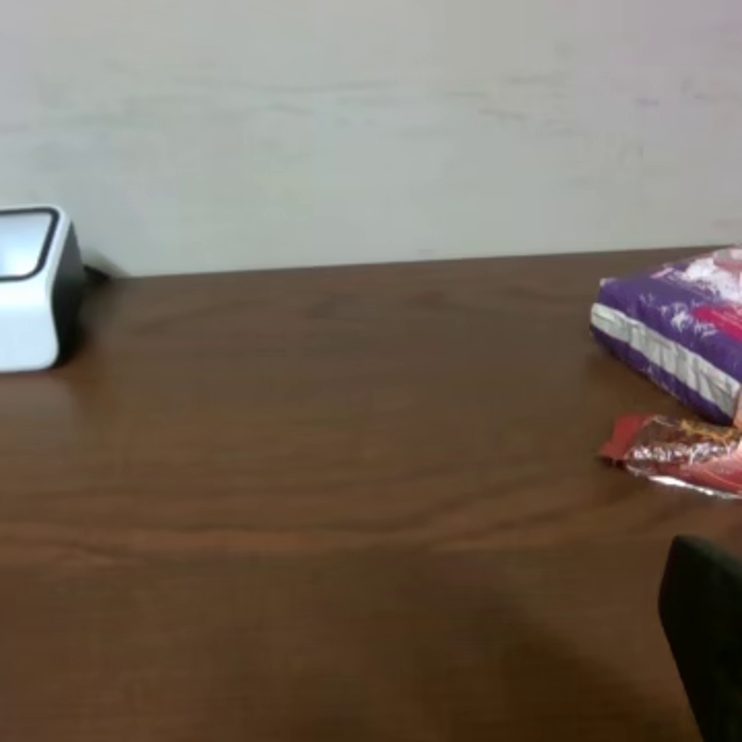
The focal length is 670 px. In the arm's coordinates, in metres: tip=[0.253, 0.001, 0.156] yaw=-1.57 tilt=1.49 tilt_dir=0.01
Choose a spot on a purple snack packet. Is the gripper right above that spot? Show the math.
Purple snack packet: pixel (728, 320)
Where the gripper would land: below the picture
Gap right in the picture ≈ 0.233 m
Gap up in the picture ≈ 0.280 m
Picture right, in the arm's axes = (cos(yaw), sin(yaw)) = (cos(-1.57), sin(-1.57)) = (0.001, -1.000)
Picture up, in the arm's axes = (-sin(yaw), cos(yaw)) = (1.000, 0.001)
Move = gap right * picture right + gap up * picture up = 0.233 * (0.001, -1.000) + 0.280 * (1.000, 0.001) = (0.280, -0.233) m
Target = tip + move = (0.253, 0.001) + (0.280, -0.233) = (0.533, -0.232) m
Length of the move = sqrt(0.280^2 + (-0.233)^2) = 0.364 m
Lined up (within 0.02 m)? 0.364 >= 0.02, so no
